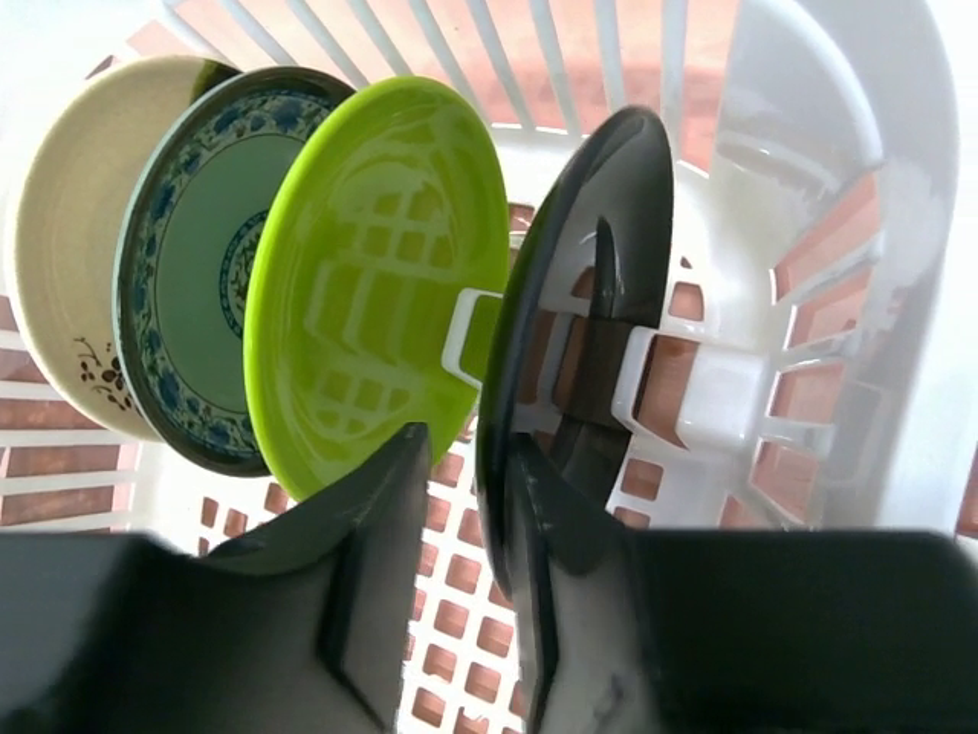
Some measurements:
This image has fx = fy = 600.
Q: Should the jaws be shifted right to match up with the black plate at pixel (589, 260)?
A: yes
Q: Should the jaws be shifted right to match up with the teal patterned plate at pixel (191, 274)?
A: no
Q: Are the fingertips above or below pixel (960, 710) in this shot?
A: In the shot, the fingertips are above pixel (960, 710).
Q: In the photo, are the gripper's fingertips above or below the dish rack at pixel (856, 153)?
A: The gripper's fingertips appear below the dish rack at pixel (856, 153) in the photo.
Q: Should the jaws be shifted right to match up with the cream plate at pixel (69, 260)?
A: no
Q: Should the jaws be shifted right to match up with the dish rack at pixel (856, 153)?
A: yes
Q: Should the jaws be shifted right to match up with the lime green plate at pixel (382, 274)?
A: no
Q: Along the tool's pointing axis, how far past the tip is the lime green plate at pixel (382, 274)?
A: About 6.8 centimetres, forward only.
